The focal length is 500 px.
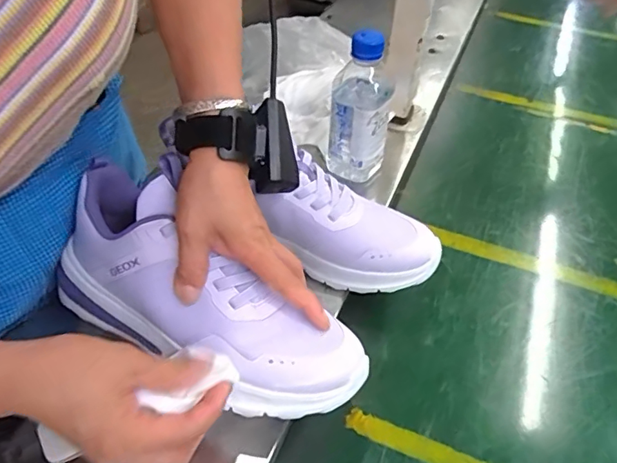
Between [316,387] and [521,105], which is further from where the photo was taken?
[521,105]

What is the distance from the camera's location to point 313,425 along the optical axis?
40.1 centimetres

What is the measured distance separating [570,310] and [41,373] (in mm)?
462

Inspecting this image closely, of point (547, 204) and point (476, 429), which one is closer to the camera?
point (476, 429)

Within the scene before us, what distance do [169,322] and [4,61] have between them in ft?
0.66

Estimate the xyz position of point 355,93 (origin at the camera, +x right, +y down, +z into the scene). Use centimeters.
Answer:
(5.3, -15.5, 56.5)

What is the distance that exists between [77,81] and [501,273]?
1.443 ft

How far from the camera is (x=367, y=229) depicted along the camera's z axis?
442 mm

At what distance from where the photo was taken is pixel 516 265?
0.54 m

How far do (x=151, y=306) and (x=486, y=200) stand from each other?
0.42 metres

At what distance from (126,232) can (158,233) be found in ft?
0.09

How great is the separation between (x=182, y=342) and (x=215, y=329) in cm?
2.7

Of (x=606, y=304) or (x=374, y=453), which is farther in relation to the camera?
(x=606, y=304)

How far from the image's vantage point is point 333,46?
2.168ft

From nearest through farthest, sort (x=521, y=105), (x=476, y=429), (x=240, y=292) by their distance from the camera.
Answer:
(x=240, y=292)
(x=476, y=429)
(x=521, y=105)

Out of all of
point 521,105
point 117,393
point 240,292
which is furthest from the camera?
point 521,105

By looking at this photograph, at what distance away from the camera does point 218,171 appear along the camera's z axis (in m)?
0.34

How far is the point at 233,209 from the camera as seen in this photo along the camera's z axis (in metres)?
0.34

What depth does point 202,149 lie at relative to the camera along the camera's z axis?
0.34 metres

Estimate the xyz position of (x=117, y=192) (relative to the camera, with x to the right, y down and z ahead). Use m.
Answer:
(-0.153, -0.031, 0.406)

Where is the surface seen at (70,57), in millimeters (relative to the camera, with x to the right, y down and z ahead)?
(-110, -81, 237)

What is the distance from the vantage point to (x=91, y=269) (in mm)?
386

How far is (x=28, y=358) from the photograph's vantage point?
28.2 centimetres
